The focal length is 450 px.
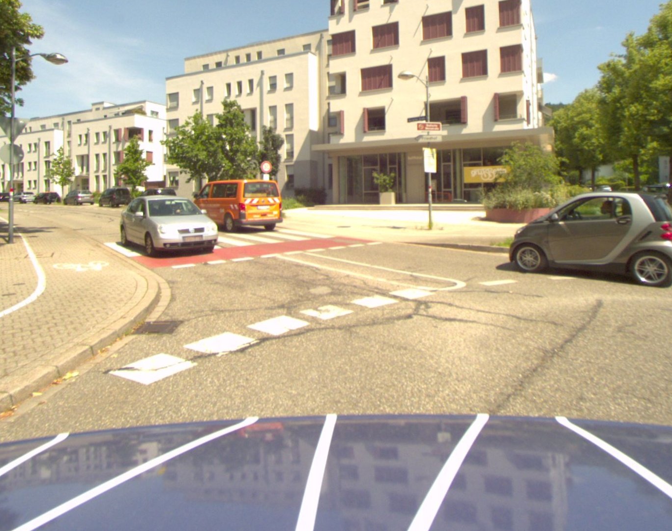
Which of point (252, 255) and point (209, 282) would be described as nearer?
point (209, 282)

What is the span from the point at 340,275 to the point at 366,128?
2316cm

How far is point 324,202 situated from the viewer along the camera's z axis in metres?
35.7

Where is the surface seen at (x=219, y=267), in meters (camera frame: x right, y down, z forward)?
(-2.63, 0.01, 10.15)

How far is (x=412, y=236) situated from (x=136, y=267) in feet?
29.0

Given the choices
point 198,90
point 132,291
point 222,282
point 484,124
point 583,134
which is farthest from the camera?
point 583,134

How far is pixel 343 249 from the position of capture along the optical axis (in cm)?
1274

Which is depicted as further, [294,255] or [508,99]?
[508,99]

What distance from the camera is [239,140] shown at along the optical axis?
2486 cm

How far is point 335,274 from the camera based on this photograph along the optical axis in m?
9.21

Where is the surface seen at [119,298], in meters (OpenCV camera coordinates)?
(-3.37, 0.48, 7.12)

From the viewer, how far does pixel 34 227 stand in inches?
725

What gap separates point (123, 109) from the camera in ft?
184

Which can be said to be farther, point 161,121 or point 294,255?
point 161,121

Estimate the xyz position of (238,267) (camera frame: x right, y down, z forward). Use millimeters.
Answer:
(-2202, 18, 10157)

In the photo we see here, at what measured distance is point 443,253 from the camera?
1189cm

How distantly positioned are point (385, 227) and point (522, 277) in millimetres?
9644

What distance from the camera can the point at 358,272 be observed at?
9.38 m

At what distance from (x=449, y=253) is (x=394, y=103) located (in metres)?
20.1

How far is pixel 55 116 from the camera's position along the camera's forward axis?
6532 cm

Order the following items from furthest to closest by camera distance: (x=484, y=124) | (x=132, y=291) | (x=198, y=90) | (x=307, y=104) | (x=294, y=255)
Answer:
(x=198, y=90) → (x=307, y=104) → (x=484, y=124) → (x=294, y=255) → (x=132, y=291)

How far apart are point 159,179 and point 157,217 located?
4962 cm

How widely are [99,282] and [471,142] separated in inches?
943
